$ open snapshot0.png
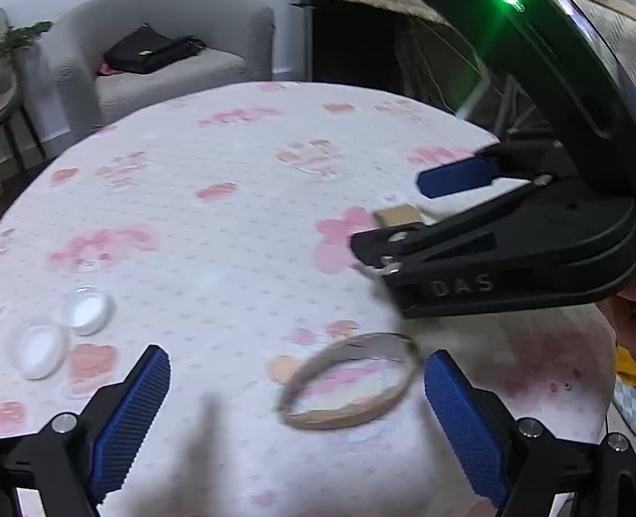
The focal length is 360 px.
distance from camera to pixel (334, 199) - 236mm.
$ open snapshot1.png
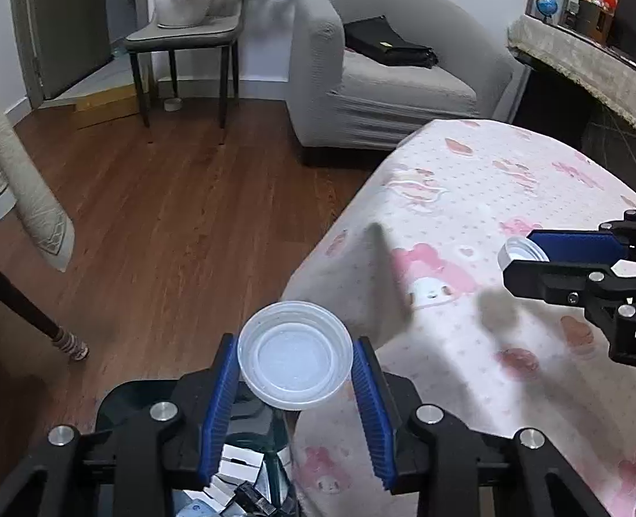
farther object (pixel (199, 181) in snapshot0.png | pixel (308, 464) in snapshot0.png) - Pixel (199, 181) in snapshot0.png.
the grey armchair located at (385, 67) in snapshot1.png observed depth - 1017mm.
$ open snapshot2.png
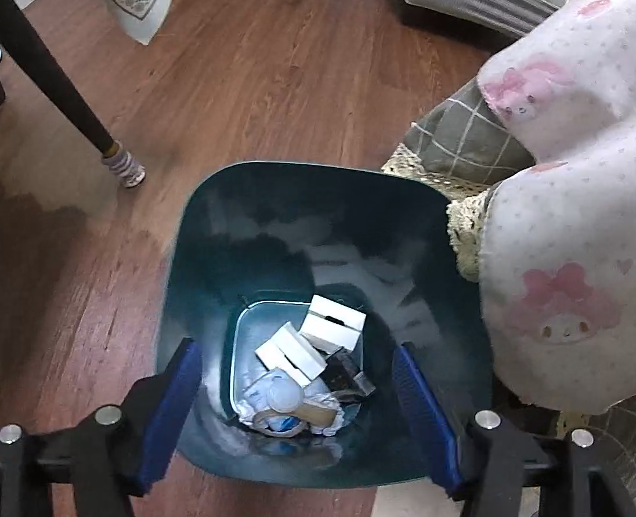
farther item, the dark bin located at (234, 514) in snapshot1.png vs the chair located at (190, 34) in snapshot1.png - The chair.
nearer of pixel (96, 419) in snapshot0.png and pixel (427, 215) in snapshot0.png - Pixel (96, 419) in snapshot0.png.
